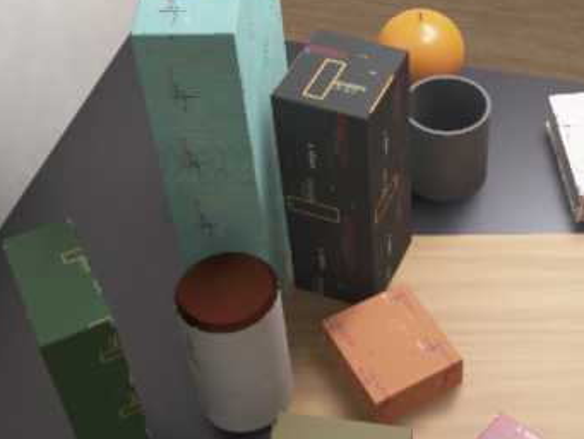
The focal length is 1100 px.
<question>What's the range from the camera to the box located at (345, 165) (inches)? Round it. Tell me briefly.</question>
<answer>About 29 in.</answer>
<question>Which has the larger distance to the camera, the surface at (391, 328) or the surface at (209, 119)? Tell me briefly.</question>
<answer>The surface at (391, 328) is further.</answer>
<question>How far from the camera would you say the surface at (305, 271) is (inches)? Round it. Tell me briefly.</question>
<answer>Depth: 33 in.</answer>
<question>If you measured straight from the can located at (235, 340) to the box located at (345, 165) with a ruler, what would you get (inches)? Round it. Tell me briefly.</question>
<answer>The distance is about 5 in.</answer>
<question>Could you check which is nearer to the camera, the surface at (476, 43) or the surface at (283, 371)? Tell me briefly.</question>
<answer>That's the surface at (283, 371).</answer>
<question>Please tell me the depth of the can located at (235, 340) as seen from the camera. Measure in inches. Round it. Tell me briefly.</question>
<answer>It's about 28 in away.</answer>
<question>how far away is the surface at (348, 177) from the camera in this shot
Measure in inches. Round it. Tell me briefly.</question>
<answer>Around 30 in.</answer>
